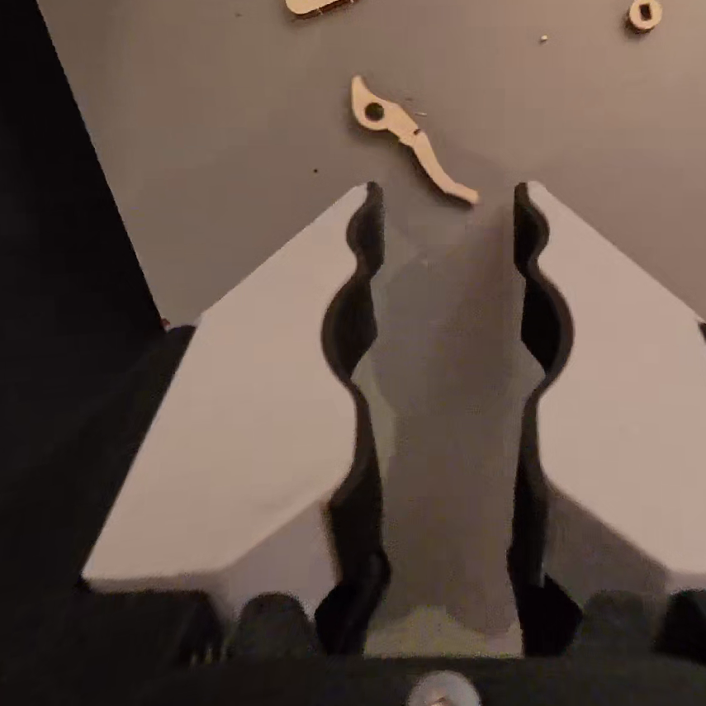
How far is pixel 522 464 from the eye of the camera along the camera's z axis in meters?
0.077

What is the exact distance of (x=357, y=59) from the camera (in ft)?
0.510

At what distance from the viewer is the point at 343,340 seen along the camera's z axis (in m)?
0.101

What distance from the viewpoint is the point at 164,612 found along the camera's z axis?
67 millimetres

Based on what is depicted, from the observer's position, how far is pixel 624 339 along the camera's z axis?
0.284 feet

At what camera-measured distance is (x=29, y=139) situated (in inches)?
7.05
